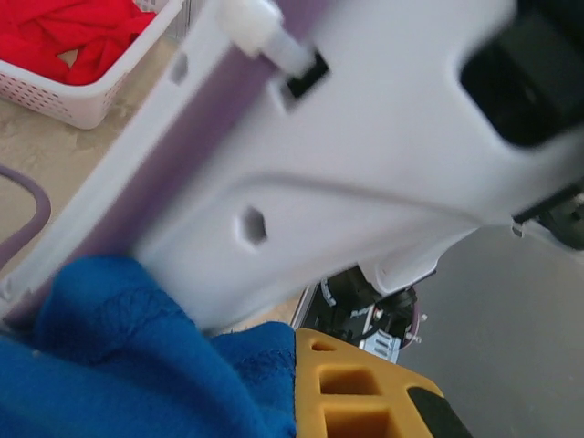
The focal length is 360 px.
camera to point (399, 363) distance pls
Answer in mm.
433

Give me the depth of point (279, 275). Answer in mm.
64

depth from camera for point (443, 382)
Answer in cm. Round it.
44

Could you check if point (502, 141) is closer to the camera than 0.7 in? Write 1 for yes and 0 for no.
0

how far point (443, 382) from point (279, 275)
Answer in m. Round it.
0.46

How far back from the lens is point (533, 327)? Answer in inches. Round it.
20

